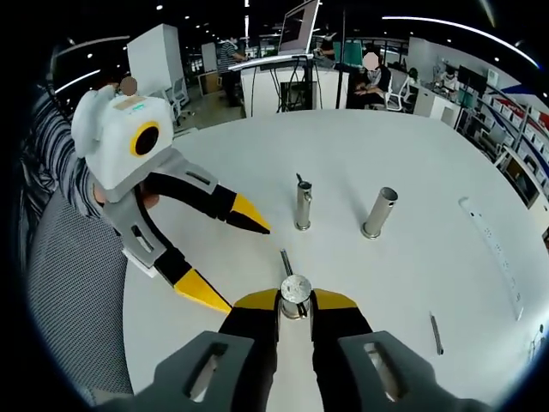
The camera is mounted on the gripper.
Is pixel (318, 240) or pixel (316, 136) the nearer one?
Pixel (318, 240) sits closer.

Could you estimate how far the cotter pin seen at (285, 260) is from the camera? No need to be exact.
Around 7in.

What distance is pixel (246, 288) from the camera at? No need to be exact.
7in from the camera.

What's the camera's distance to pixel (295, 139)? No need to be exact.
I'd estimate 14in.

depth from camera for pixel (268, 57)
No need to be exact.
Somewhere near 15in.

